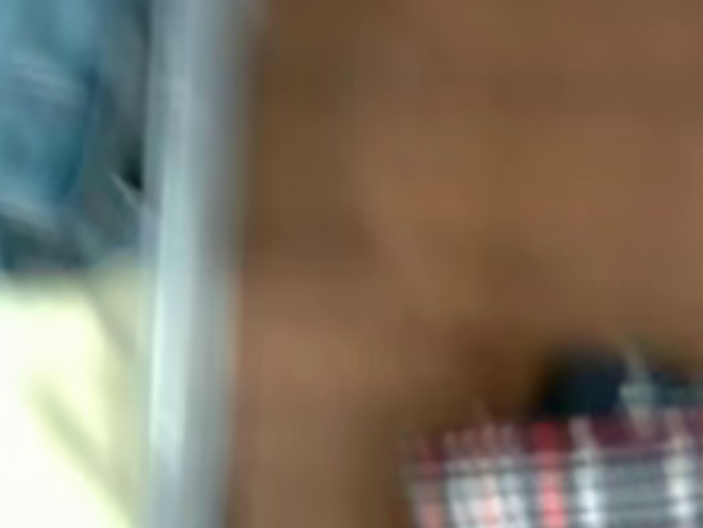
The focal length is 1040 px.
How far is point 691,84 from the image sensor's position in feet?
1.212

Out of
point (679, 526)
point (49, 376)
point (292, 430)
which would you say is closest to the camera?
point (679, 526)

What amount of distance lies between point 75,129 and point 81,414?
3.95 inches

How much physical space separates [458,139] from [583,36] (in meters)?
0.059

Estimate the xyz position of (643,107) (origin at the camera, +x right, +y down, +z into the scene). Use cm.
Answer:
(10.6, -5.7, 37.1)

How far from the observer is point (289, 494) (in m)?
0.379

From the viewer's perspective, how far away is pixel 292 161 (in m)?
0.386

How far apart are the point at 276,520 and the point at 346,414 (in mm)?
46

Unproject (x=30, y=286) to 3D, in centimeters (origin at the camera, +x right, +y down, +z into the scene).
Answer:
(-10.5, 0.7, 34.4)

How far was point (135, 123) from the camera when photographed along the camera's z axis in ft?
1.031

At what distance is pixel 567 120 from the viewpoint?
374mm

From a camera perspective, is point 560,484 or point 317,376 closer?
point 560,484

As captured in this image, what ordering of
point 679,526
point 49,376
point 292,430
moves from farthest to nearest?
1. point 292,430
2. point 49,376
3. point 679,526

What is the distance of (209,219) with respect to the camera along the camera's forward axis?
38.6 centimetres

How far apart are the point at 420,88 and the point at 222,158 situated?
0.078 metres

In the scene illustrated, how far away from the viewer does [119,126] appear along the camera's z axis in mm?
308

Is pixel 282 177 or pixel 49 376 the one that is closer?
pixel 49 376

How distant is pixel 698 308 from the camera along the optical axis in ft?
1.197

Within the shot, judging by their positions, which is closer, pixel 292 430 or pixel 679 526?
pixel 679 526

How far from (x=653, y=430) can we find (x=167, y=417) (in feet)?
0.559

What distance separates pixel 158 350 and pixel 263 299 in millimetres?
42

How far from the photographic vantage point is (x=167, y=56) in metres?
0.316

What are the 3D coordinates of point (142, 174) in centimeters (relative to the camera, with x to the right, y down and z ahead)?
(-6.5, -2.8, 32.2)
